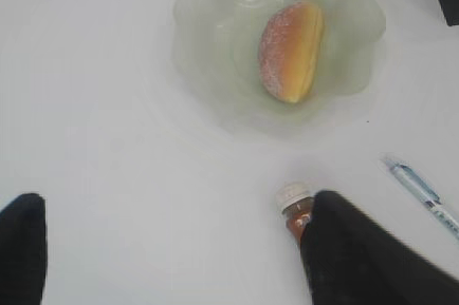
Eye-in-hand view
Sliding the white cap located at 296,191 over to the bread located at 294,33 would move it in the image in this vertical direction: up.
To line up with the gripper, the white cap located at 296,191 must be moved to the left in this image.
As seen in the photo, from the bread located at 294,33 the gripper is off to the left.
